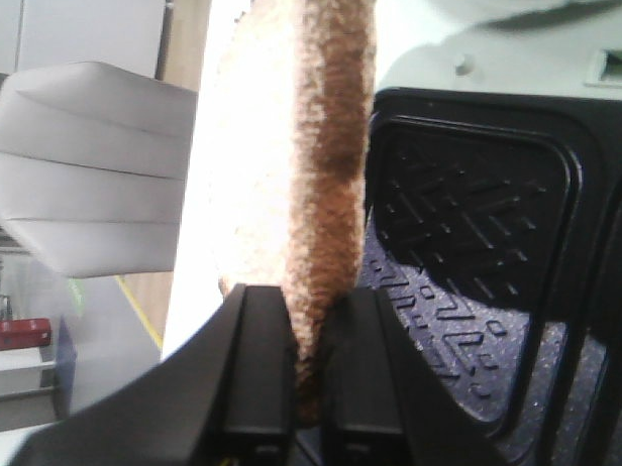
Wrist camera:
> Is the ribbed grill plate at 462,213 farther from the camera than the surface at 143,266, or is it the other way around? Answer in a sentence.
The surface at 143,266 is more distant.
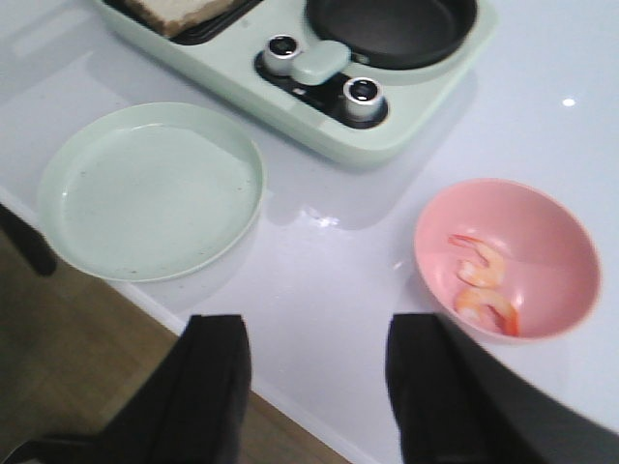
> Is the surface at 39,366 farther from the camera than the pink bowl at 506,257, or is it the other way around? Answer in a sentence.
The surface at 39,366 is more distant.
